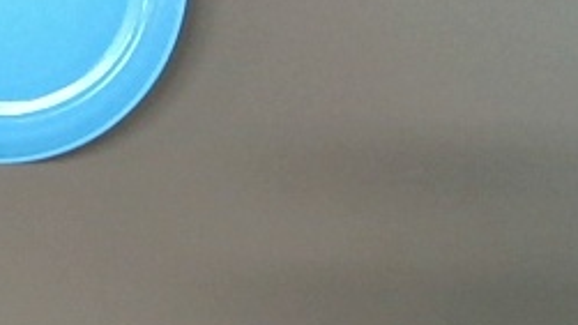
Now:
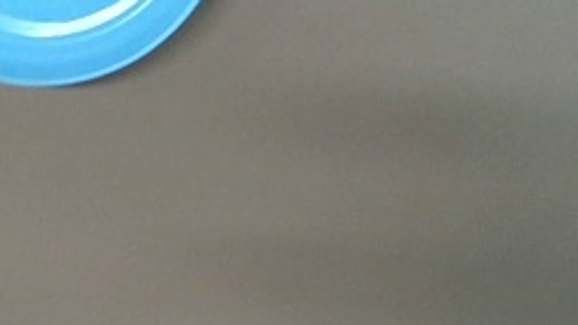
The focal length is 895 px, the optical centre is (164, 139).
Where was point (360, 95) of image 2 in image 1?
[325, 158]
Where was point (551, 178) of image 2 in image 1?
[520, 231]
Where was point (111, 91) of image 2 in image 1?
[80, 165]
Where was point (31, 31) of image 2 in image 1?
out of view
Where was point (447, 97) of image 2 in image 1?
[411, 156]
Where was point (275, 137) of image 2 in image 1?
[243, 203]
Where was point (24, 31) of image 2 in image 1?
out of view
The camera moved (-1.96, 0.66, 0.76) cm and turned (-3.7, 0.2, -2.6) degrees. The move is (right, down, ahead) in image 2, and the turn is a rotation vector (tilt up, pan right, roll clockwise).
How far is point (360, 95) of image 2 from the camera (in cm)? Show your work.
Match in image 1: (325, 158)
Lens distortion: small
With the camera's turn undone = (325, 158) rotated by (3.7, -0.2, 2.6) degrees = (322, 107)
Shift in x = 322 - 360 = -38 px
Pixels from centre = 322 - 164 = 158 px
Depth = (focal length · move right - pixels from centre · move ahead) / shift = (895 · (-1.96) - 158 · 0.76) / (-38) = (-1754.2 - 120.08) / (-38) = -1874.28 / (-38) = 49.3 cm
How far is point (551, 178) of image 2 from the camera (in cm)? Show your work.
Match in image 1: (520, 231)
Lens distortion: small
With the camera's turn undone = (520, 231) rotated by (3.7, -0.2, 2.6) degrees = (511, 189)
Shift in x = 511 - 551 = -40 px
Pixels from centre = 511 - 164 = 347 px
Depth = (focal length · move right - pixels from centre · move ahead) / shift = (895 · (-1.96) - 347 · 0.76) / (-40) = (-1754.2 - 263.72) / (-40) = -2017.92 / (-40) = 50.4 cm
